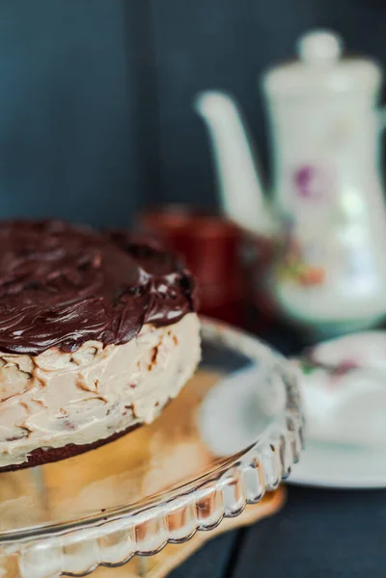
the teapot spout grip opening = 2.9 cm
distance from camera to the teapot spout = 85.6 cm
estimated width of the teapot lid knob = 3.2 cm
